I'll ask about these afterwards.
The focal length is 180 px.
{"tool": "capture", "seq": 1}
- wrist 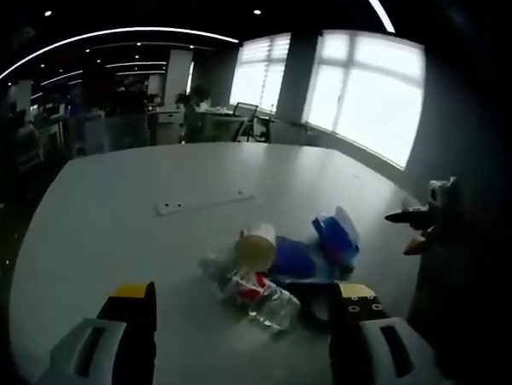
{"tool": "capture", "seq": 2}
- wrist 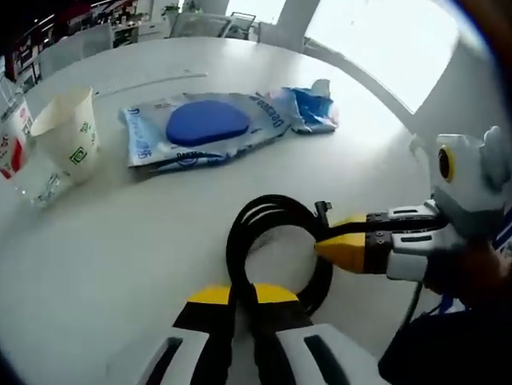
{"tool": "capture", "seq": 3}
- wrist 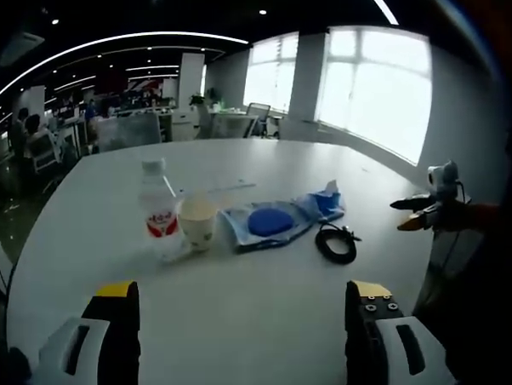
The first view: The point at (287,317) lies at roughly 0.231 m from the camera.
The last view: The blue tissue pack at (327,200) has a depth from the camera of 0.457 m.
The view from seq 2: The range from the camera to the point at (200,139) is 0.186 m.
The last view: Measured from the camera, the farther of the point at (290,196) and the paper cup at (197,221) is the point at (290,196).
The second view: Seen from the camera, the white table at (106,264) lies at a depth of 0.108 m.
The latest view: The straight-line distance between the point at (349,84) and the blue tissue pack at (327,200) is 2.310 m.
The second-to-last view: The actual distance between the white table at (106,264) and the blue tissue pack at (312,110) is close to 0.351 m.
